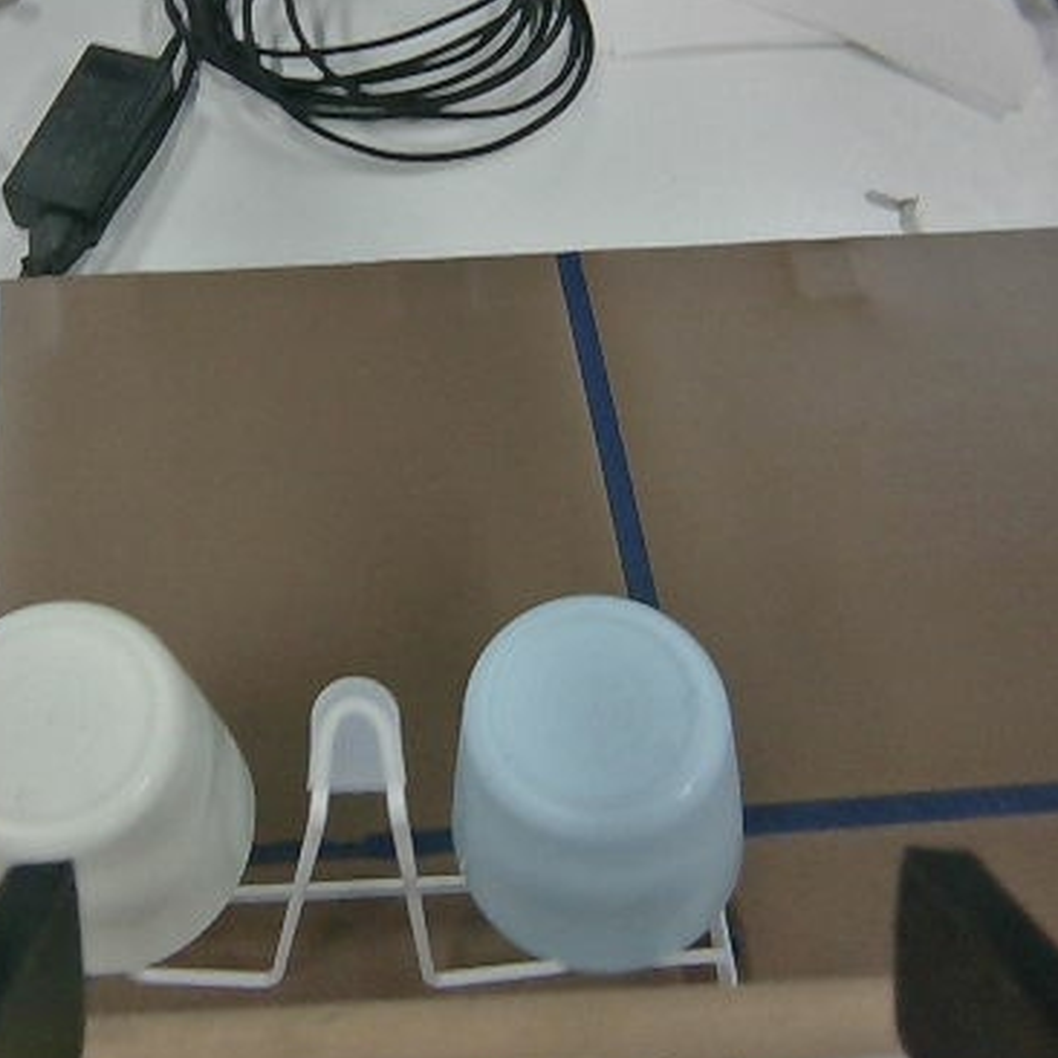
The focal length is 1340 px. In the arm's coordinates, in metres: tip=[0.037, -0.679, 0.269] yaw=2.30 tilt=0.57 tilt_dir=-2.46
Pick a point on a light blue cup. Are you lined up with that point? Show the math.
Light blue cup: at (596, 793)
Going straight down, the gripper lands at: (402, 1011)
Offset right in the image ≈ 0.041 m
Offset up in the image ≈ 0.038 m
Image right, in the arm's axes = (cos(yaw), sin(yaw)) = (cos(2.30), sin(2.30)) = (-0.666, 0.746)
Image up, in the arm's axes = (-sin(yaw), cos(yaw)) = (-0.746, -0.666)
Move = offset right × image right + offset up × image up = 0.041 × (-0.666, 0.746) + 0.038 × (-0.746, -0.666) = (-0.056, 0.005) m
Target = tip + move = (0.037, -0.679) + (-0.056, 0.005) = (-0.019, -0.674) m
Length of the move = √((-0.056)² + 0.005²) = 0.056 m
Lined up (within 0.02 m)? 0.056 ≥ 0.02, so no
